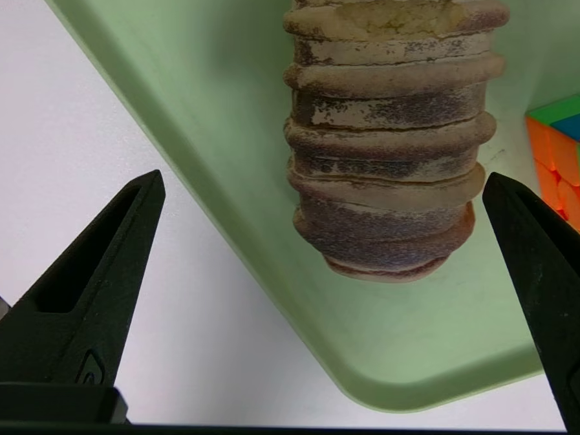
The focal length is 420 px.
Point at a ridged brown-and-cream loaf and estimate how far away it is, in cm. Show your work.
Position in the image: (390, 125)
Edge pixels: (285, 125), (494, 125)
Size in the image = 494 - 285 = 209 px
Physical size: about 6.6 cm
Depth = focal length * physical size / size in the image = 420 * 6.6 / 209 = 13.3 cm
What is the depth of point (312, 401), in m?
0.238
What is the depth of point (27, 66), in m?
0.170
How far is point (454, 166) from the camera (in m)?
0.129
